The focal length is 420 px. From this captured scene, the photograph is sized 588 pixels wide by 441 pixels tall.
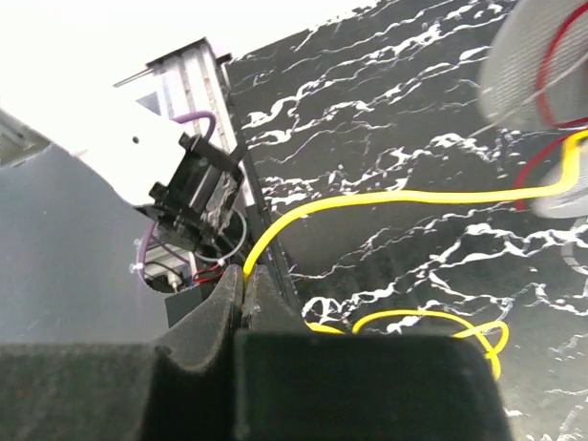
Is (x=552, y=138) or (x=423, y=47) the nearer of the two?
(x=552, y=138)

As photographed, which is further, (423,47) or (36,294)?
(423,47)

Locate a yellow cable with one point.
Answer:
(398, 196)

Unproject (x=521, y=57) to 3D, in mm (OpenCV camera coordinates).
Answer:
(102, -73, 193)

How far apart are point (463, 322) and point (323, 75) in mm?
333

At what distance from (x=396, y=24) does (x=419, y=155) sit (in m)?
0.203

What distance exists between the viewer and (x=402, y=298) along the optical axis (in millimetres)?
388

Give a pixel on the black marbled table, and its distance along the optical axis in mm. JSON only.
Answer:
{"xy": [398, 107], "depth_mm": 483}

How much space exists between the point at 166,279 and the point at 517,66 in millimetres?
375

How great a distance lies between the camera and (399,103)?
48.4cm

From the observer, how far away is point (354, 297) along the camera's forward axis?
39.7 cm

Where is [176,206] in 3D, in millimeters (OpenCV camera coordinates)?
(-92, -11, 315)

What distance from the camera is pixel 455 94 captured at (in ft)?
1.556

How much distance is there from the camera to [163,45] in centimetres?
58.0

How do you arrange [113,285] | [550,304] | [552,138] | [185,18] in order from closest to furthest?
1. [550,304]
2. [552,138]
3. [113,285]
4. [185,18]

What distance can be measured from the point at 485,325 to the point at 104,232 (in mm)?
424

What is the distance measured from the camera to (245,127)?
51.7 centimetres

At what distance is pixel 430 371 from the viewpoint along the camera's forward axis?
33 mm

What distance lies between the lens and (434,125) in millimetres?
462
